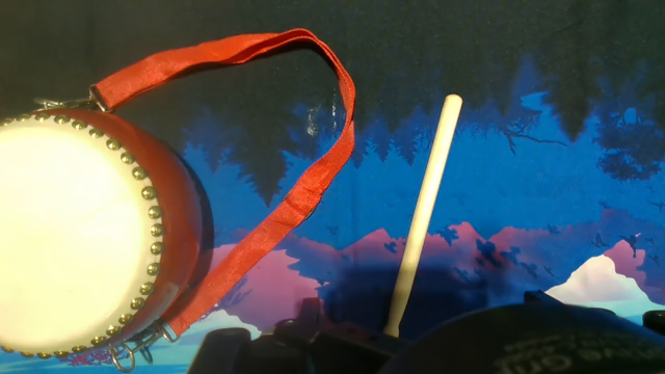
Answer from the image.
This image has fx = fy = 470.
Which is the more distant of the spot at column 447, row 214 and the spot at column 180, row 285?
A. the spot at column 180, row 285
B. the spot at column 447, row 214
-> B
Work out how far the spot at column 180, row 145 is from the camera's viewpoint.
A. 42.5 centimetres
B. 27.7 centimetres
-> A
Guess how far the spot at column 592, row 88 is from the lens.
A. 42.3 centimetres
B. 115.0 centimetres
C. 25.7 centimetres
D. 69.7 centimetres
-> A
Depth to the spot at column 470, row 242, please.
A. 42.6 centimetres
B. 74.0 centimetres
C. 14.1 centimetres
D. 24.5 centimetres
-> A
